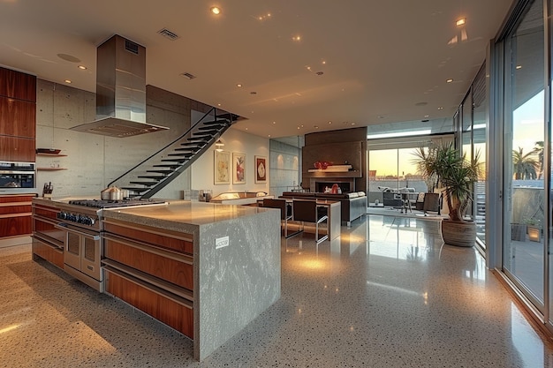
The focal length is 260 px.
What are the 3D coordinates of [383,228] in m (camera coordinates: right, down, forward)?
(2.79, 1.15, 6.72)

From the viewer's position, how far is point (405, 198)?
10.9m

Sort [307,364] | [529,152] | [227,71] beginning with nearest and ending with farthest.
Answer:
[307,364] → [529,152] → [227,71]

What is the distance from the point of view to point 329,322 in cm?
222

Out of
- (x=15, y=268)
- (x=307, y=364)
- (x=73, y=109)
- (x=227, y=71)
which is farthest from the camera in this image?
(x=73, y=109)

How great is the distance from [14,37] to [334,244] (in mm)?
5898

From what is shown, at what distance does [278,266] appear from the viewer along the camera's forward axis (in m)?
2.65

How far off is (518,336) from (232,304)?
7.43 feet

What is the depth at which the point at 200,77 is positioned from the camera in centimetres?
498

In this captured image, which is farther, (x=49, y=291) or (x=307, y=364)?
(x=49, y=291)

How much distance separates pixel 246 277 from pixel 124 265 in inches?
46.1

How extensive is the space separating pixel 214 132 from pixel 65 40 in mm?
4633

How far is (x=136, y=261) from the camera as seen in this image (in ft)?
7.38

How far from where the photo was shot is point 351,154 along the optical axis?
9930mm

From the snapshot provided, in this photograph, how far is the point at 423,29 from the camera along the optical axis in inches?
133

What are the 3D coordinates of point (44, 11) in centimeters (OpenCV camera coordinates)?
(-270, -202, 301)

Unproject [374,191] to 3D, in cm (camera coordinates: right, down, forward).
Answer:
(480, 34, 1259)

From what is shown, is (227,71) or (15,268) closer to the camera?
(15,268)

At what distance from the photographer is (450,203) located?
495cm

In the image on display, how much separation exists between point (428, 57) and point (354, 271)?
3.57 m

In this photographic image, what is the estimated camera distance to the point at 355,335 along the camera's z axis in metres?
2.03

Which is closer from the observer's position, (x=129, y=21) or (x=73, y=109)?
(x=129, y=21)

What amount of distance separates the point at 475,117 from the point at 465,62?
4.66 feet
